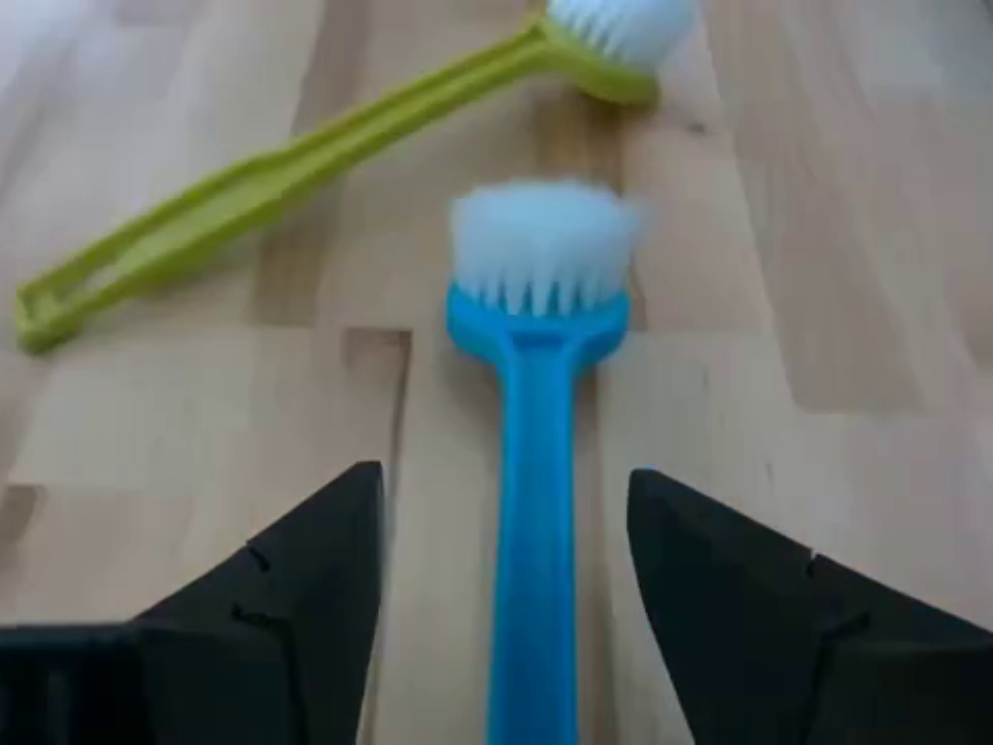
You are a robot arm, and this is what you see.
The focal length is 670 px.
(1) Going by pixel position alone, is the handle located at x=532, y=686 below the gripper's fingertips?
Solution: Yep.
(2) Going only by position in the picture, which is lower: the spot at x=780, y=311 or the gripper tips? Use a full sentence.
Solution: The gripper tips are lower in the picture.
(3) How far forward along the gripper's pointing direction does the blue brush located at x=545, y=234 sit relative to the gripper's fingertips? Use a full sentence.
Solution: The forward distance from the fingertips along the gripper's pointing direction to the blue brush located at x=545, y=234 is 4.6cm.
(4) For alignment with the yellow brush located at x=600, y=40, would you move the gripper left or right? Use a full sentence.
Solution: Aligning the TCP with the yellow brush located at x=600, y=40 requires a shift to the right.
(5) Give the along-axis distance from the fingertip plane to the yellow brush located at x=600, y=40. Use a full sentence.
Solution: The yellow brush located at x=600, y=40 lies ahead of the gripper tips, along the gripper axis, by 10.8cm.
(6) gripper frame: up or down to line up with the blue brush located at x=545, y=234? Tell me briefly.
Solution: Shift up.
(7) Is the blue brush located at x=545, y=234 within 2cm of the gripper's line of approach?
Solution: Nope.
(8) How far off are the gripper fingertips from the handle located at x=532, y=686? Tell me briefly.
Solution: The handle located at x=532, y=686 sits 3.0cm from the gripper's fingertips.
